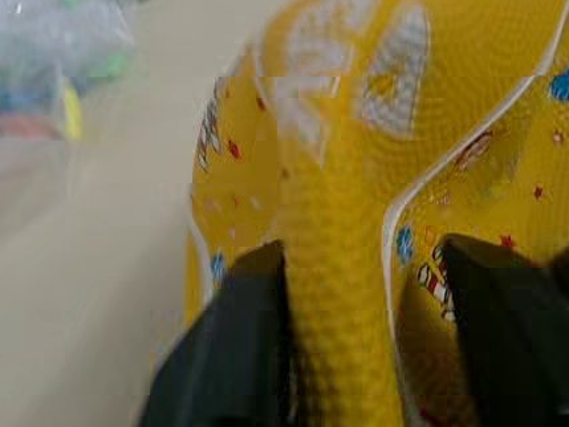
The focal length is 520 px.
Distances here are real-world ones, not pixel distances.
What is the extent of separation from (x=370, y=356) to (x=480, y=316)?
19mm

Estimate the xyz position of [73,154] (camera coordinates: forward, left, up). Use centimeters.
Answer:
(34.1, 13.4, 3.8)

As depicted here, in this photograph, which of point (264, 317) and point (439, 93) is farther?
point (439, 93)

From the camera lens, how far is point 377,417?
0.211 feet

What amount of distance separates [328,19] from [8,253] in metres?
0.267

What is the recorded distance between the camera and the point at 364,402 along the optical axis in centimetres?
6.5

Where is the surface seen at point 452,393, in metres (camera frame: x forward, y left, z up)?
(0.089, -0.029, -0.031)

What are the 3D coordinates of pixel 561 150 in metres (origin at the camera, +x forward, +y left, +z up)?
(0.132, -0.073, 0.016)

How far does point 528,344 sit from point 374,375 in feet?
0.063

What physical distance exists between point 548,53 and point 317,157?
75 mm

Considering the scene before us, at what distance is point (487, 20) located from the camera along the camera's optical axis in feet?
0.330

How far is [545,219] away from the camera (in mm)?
136

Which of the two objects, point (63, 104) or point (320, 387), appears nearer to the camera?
point (320, 387)

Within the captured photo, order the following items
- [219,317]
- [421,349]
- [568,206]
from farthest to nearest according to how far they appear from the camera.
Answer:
1. [568,206]
2. [421,349]
3. [219,317]

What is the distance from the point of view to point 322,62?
0.084 m

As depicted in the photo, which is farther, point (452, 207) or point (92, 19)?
point (92, 19)

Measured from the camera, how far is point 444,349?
0.304 feet

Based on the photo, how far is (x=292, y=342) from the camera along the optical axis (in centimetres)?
7.0

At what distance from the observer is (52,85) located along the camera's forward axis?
1.204 ft

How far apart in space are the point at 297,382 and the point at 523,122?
8.9 centimetres

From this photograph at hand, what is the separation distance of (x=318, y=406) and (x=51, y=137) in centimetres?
32.1

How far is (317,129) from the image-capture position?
0.078 m

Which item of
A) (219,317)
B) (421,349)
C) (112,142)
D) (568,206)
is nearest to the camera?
(219,317)
